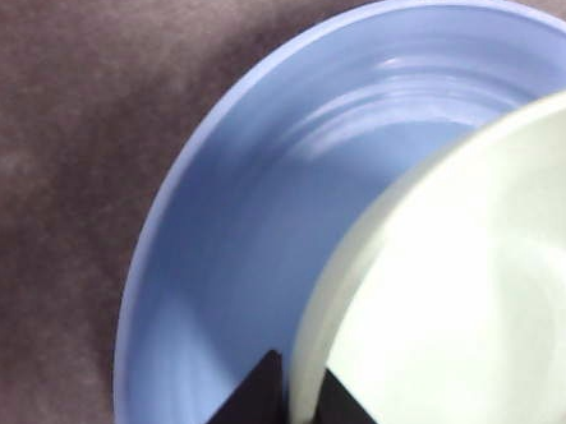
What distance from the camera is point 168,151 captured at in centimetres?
16.3

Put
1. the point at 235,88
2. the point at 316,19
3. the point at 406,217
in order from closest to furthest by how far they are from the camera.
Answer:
the point at 406,217, the point at 235,88, the point at 316,19

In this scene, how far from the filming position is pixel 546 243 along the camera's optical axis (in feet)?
0.513

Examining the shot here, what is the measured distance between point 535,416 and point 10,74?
170 mm

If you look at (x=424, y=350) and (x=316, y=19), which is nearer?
(x=424, y=350)

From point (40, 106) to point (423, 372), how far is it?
0.124m

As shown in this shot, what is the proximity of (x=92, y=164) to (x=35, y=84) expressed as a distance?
0.025 metres

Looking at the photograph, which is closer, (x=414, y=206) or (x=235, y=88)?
(x=414, y=206)

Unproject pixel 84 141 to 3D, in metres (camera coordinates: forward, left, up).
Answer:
(0.156, 0.053, 0.019)

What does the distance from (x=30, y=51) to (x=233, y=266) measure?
0.077 meters

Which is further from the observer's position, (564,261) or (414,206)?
(564,261)

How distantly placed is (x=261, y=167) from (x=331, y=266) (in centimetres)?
5.4

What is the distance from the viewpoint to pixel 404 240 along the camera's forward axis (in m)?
0.145

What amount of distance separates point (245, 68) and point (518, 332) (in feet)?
0.359

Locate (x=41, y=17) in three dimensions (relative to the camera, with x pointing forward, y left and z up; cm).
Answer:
(15.6, 6.3, 5.1)

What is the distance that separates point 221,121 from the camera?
0.468ft

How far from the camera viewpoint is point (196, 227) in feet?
0.477

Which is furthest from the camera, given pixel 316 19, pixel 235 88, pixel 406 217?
pixel 316 19

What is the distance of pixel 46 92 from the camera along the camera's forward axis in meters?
0.154

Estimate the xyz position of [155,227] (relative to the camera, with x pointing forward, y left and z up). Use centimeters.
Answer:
(13.6, 3.0, -0.4)

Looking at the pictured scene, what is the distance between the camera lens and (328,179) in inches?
6.73

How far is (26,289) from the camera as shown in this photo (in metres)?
0.148

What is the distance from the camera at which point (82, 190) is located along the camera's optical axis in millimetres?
155
